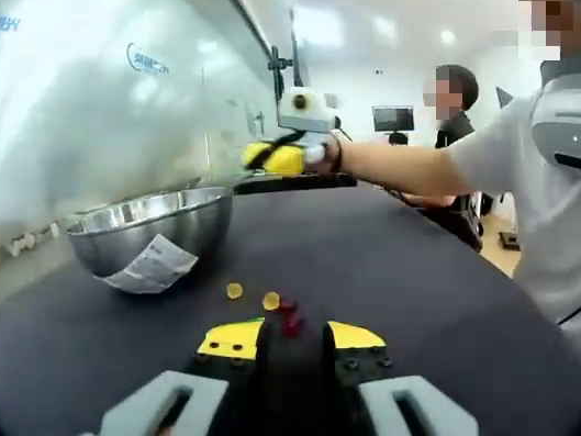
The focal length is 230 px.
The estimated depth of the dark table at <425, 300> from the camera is 17.0 cm.
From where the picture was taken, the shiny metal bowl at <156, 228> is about 14.9 cm away.
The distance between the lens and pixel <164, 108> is 72.3 cm.
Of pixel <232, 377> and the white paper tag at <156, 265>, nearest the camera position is pixel <232, 377>.
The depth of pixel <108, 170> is 49.0 cm.
